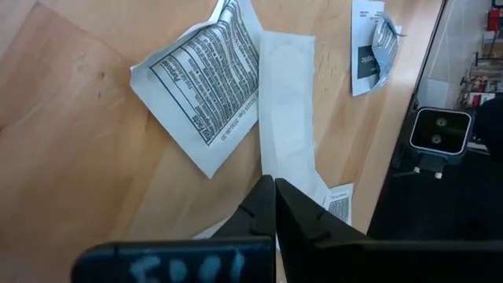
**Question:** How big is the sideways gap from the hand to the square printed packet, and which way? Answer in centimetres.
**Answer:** 2.6 to the left

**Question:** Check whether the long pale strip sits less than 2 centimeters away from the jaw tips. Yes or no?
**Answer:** No.

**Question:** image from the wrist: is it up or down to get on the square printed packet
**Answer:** up

